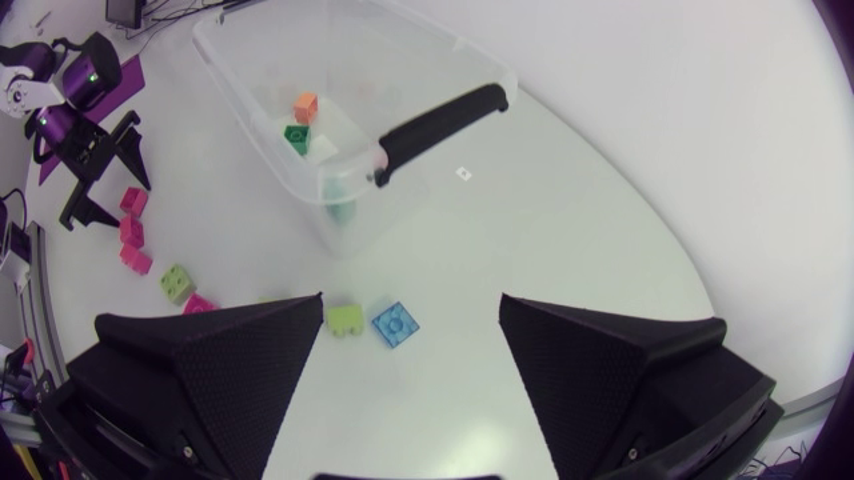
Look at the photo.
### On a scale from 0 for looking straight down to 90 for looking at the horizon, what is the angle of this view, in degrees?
28

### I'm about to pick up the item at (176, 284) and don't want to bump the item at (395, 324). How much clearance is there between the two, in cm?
18.6

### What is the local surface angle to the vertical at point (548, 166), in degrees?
90

